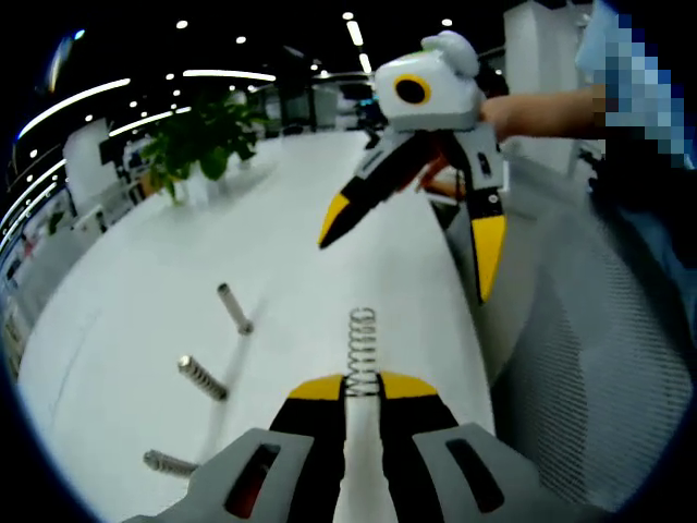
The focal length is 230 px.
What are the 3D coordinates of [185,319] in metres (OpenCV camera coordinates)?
(-0.200, 0.062, 0.214)

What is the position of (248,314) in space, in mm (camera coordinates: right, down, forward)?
(-114, 50, 224)

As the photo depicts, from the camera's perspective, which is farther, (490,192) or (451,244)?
(451,244)

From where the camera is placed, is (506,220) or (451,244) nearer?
(506,220)

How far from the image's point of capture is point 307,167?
0.672m

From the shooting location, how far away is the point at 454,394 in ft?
0.492

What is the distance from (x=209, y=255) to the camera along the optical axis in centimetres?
31.3

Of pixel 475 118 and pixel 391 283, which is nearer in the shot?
pixel 475 118

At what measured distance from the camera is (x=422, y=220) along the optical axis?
14.31 inches

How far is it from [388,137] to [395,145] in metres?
0.015

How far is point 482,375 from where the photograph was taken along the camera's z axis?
0.159 meters

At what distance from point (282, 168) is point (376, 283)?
0.619 metres

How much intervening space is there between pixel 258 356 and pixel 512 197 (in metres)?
0.324

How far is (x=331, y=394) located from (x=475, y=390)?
136 mm

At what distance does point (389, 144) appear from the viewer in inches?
7.15

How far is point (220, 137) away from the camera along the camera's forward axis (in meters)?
0.422

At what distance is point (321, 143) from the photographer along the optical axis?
1.061 m

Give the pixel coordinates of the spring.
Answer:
(361, 349)
